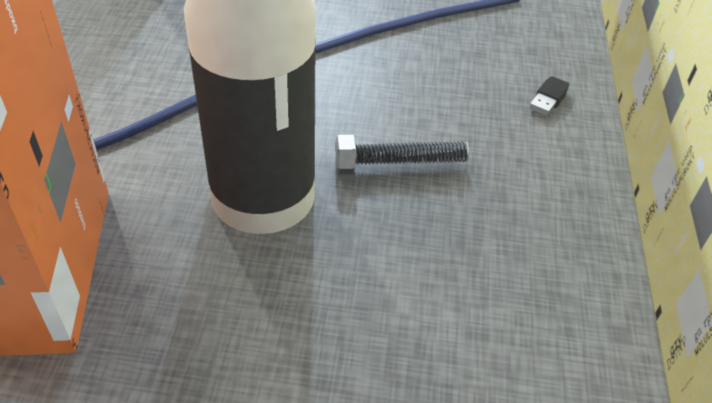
How far into the scene is the bolt at pixel x=395, y=153, counting from the camera?
39.6cm
distance camera the USB stick at pixel x=549, y=96
44.5cm
Does the point at x=51, y=19 appear deeper in the image than the point at x=112, y=200? Return a boolean.
False
From the USB stick at pixel x=549, y=96, how far is the bolt at pixel x=395, y=153?
11.4cm
Need to know how much deeper the point at x=654, y=185 is than the point at x=417, y=348.
51.2cm
How far is the point at x=654, y=185 away from the point at x=51, y=19?
71.9cm
Depth estimate for the point at x=597, y=255, please.
37.1cm
